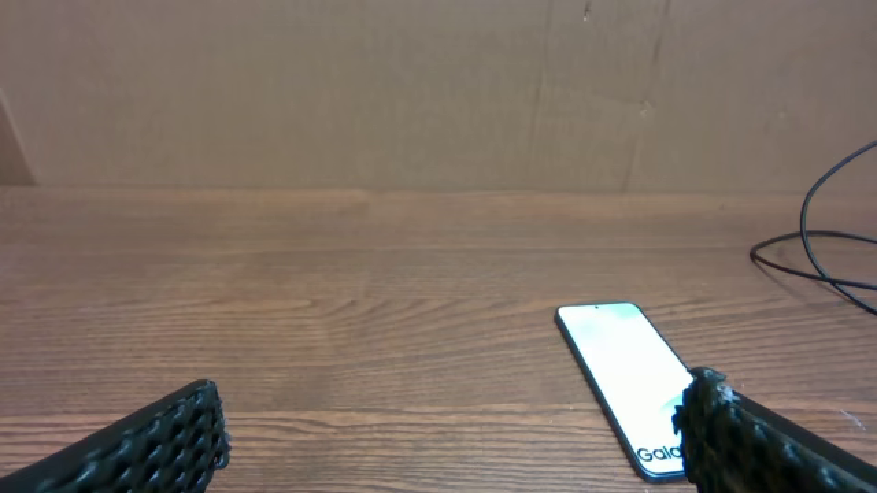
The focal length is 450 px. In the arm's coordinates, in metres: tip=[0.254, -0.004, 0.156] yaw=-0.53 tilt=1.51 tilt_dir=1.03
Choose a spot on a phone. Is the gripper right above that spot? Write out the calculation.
Phone: at (635, 370)
Going straight down, the gripper lands: below the picture
Offset right in the picture ≈ 0.152 m
Offset up in the picture ≈ 0.171 m
Picture right, in the arm's axes = (cos(yaw), sin(yaw)) = (cos(-0.53), sin(-0.53)) = (0.863, -0.506)
Picture up, in the arm's axes = (-sin(yaw), cos(yaw)) = (0.506, 0.863)
Move = offset right × picture right + offset up × picture up = 0.152 × (0.863, -0.506) + 0.171 × (0.506, 0.863) = (0.218, 0.071) m
New position = tip + move = (0.254, -0.004) + (0.218, 0.071) = (0.472, 0.067) m
Distance to move = √(0.218² + 0.071²) = 0.229 m
Lined up (within 0.02 m)? 0.229 ≥ 0.02, so no
